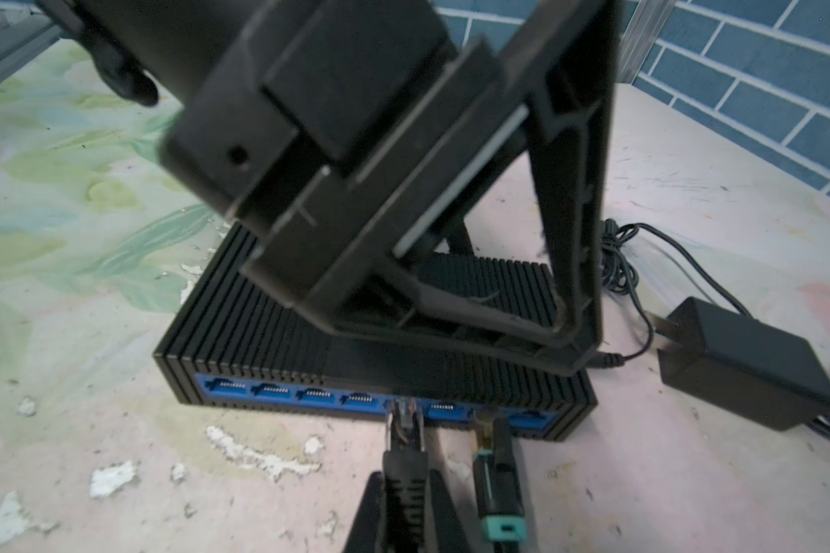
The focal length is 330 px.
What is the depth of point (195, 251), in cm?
16.6
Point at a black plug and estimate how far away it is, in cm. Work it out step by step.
Position in the image: (745, 365)
Edge pixels: (727, 409), (762, 323)
Apparent size = √((762 - 727)² + (409 - 323)²) = 93 px
Actual size ≈ 3.9 cm
Distance = focal length × actual size / apparent size = 330 × 3.9 / 93 = 13.8 cm
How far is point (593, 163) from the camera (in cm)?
6.7
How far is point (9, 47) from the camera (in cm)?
28.7
